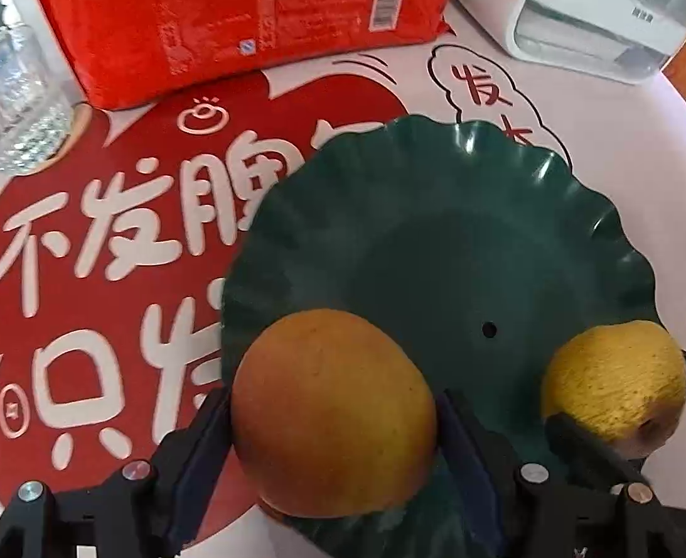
Of the dark green scalloped plate near (x=434, y=224) and the spot at (x=310, y=459), which one is farther from the camera? Answer: the dark green scalloped plate near (x=434, y=224)
Of the yellow pear near (x=616, y=381) and the reddish-orange pear near (x=333, y=413), which one is farther from the camera? Answer: the yellow pear
Of the spot at (x=639, y=166) and the spot at (x=553, y=304), which one is farther from the camera? Answer: the spot at (x=639, y=166)
Of the spot at (x=454, y=197) and the spot at (x=301, y=464), which one is farther from the camera? Answer: the spot at (x=454, y=197)
What's the depth of the spot at (x=198, y=8) in this frame? Round it. Answer: 7 inches
Is the spot at (x=560, y=256) more distant from the camera than 4 inches? True or false? Answer: true
